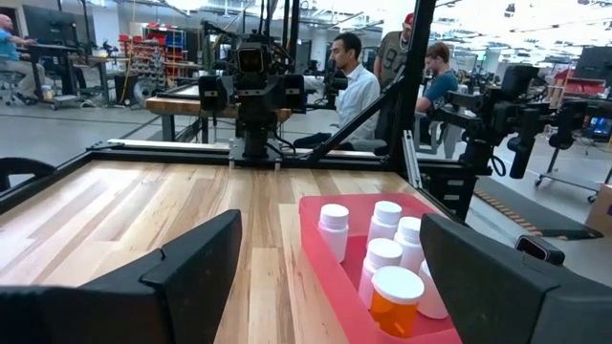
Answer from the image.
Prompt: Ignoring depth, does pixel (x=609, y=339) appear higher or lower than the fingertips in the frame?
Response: lower

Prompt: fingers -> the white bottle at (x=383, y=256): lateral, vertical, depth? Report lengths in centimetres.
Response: right by 6.6 cm, then down by 13.1 cm, then forward by 17.2 cm

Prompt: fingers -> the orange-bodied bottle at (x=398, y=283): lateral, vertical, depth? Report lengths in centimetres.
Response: right by 7.3 cm, then down by 13.7 cm, then forward by 13.9 cm

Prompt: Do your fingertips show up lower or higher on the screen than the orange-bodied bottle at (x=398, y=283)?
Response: higher

